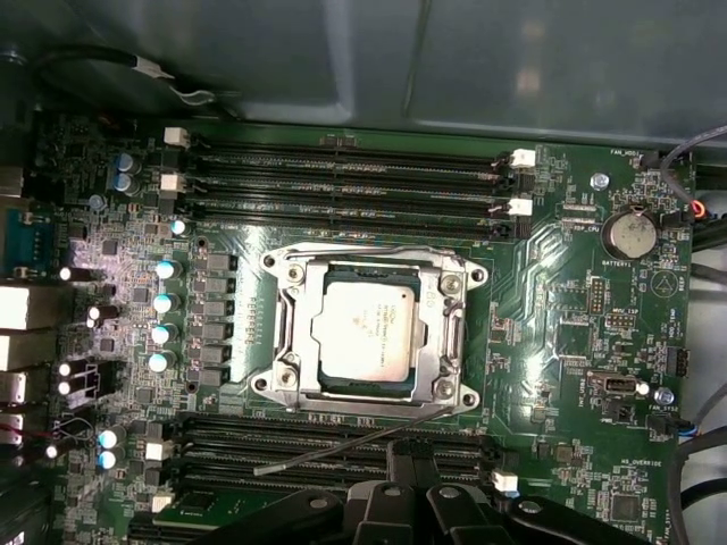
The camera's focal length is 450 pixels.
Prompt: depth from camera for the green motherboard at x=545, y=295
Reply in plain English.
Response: 7.9 inches from the camera.

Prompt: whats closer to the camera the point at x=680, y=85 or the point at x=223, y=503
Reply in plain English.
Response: The nearer one is the point at x=680, y=85.

